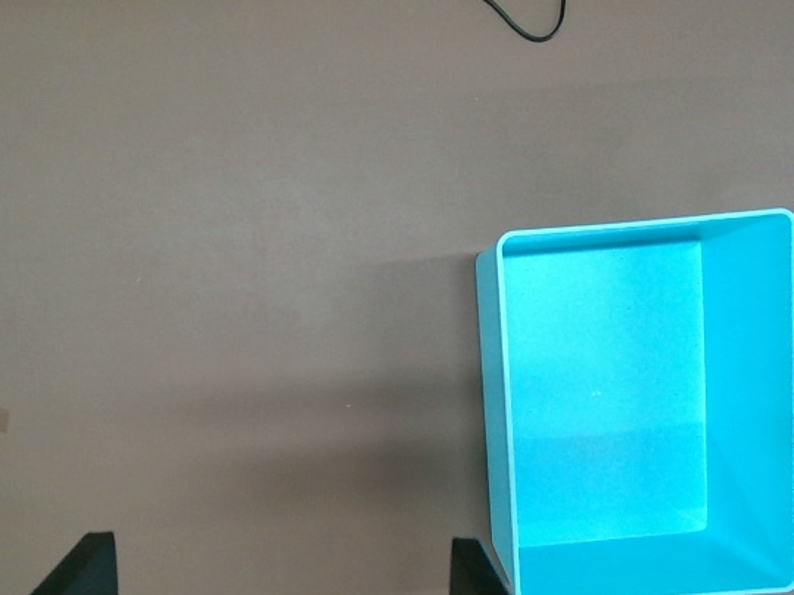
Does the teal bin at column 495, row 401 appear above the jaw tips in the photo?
Yes.
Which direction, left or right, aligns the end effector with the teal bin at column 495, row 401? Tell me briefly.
Right, as far as I can tell.
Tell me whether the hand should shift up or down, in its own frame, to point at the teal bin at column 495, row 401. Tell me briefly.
Go down.
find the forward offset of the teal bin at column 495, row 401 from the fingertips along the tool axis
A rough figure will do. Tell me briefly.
Still 340 mm.
